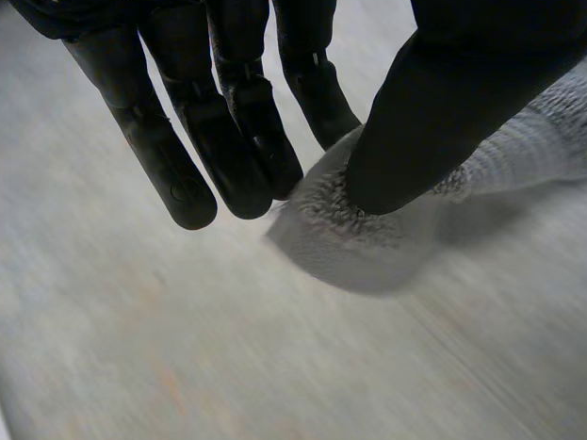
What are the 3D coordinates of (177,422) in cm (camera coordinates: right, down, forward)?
(-16.4, 28.7, 51.7)

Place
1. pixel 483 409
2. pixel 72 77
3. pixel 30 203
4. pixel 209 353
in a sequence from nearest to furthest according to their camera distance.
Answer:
pixel 483 409
pixel 209 353
pixel 30 203
pixel 72 77

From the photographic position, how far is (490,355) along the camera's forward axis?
50.8 centimetres

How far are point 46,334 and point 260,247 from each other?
379 mm

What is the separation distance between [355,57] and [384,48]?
67 mm

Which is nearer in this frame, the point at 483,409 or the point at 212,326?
the point at 483,409

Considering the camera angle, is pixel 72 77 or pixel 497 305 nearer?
pixel 497 305

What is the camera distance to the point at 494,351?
20.05 inches

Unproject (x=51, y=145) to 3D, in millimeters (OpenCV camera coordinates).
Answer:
(-523, -161, 790)

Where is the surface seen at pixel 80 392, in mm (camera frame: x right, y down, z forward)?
(-323, 262, 551)

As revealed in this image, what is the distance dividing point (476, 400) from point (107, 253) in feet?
2.045

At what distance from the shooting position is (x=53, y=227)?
0.693m

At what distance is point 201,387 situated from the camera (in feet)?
1.751

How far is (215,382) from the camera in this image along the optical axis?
1.752 ft

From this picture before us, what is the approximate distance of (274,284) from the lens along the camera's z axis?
0.590 metres

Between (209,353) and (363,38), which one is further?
(363,38)

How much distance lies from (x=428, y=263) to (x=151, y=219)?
485mm

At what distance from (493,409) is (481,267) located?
0.645 feet

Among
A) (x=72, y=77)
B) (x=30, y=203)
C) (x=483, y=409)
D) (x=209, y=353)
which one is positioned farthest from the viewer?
(x=72, y=77)

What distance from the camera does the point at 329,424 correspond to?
0.493 metres

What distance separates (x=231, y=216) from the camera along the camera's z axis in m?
0.655

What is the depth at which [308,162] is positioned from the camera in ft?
2.261

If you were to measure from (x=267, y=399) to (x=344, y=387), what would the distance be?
0.360 ft
